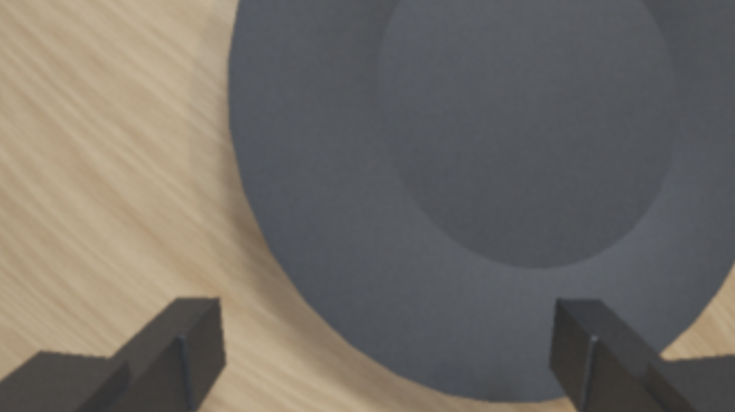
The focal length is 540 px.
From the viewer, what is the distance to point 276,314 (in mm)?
166

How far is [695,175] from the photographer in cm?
18.0

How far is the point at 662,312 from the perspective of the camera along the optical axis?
176 millimetres

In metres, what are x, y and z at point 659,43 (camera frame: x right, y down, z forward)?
(0.110, -0.063, 0.178)

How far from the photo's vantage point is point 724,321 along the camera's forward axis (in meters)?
0.199

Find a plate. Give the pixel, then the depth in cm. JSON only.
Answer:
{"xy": [496, 101], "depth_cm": 16.8}

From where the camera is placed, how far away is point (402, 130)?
164 millimetres

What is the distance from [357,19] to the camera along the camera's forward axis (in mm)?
155

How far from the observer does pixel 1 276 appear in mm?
149

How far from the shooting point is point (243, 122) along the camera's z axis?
0.144 meters

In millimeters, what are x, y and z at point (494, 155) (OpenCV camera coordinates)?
(40, -16, 170)
